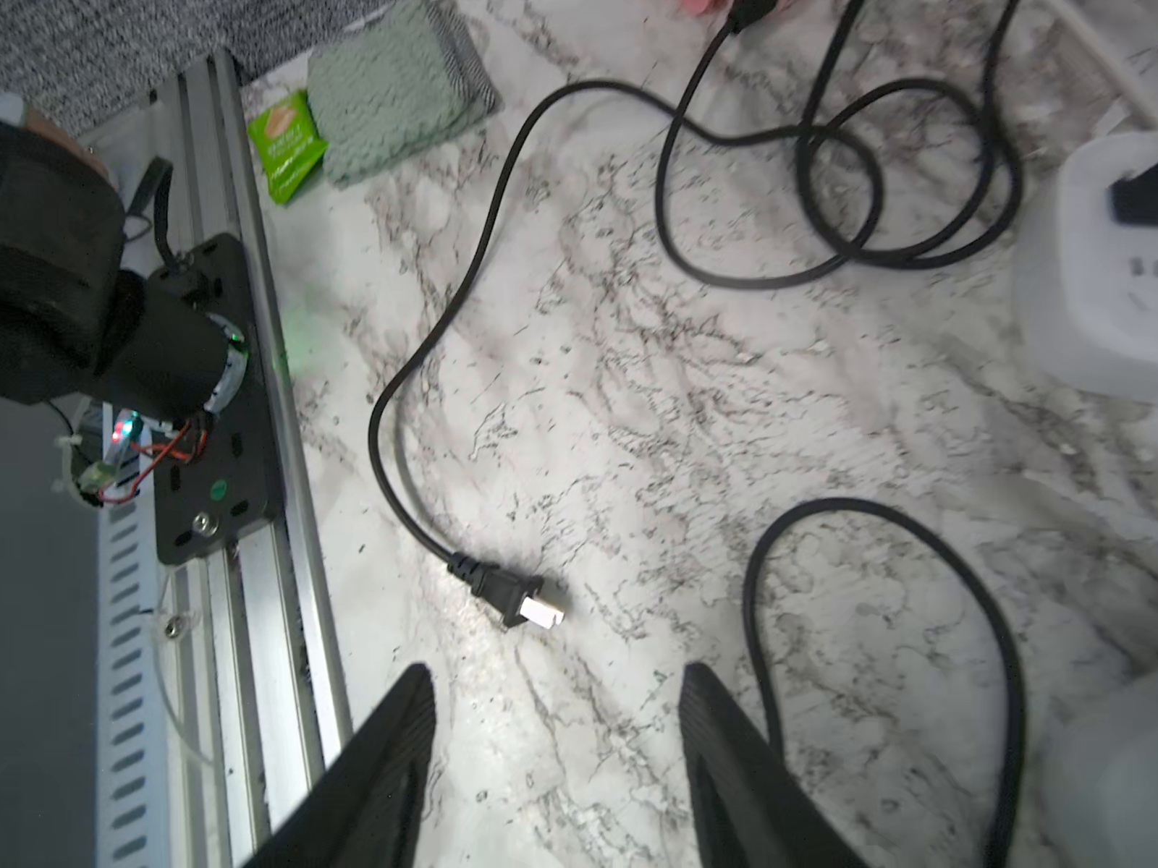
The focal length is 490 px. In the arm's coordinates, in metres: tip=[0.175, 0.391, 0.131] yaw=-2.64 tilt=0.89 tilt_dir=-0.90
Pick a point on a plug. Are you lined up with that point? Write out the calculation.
Plug: at (506, 589)
Spot straight below the gripper: (621, 673)
Error right in the image ≈ -0.044 m
Error up in the image ≈ 0.030 m
Image right, in the arm's axes = (cos(yaw), sin(yaw)) = (cos(-2.64), sin(-2.64)) = (-0.877, -0.481)
Image up, in the arm's axes = (-sin(yaw), cos(yaw)) = (0.481, -0.877)
Move = error right · image right + error up · image up = -0.044 · (-0.877, -0.481) + 0.030 · (0.481, -0.877) = (0.053, -0.005) m
New position = tip + move = (0.175, 0.391) + (0.053, -0.005) = (0.228, 0.386) m
Distance to move = √(0.053² + (-0.005)²) = 0.053 m
Lined up (within 0.02 m)? 0.053 ≥ 0.02, so no
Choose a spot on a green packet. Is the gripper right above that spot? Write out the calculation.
Green packet: at (284, 137)
Spot straight below the gripper: (621, 673)
Error right in the image ≈ -0.221 m
Error up in the image ≈ 0.320 m
Image right, in the arm's axes = (cos(yaw), sin(yaw)) = (cos(-2.64), sin(-2.64)) = (-0.877, -0.481)
Image up, in the arm's axes = (-sin(yaw), cos(yaw)) = (0.481, -0.877)
Move = error right · image right + error up · image up = -0.221 · (-0.877, -0.481) + 0.320 · (0.481, -0.877) = (0.348, -0.174) m
New position = tip + move = (0.175, 0.391) + (0.348, -0.174) = (0.523, 0.217) m
Distance to move = √(0.348² + (-0.174)²) = 0.389 m
Lined up (within 0.02 m)? 0.389 ≥ 0.02, so no
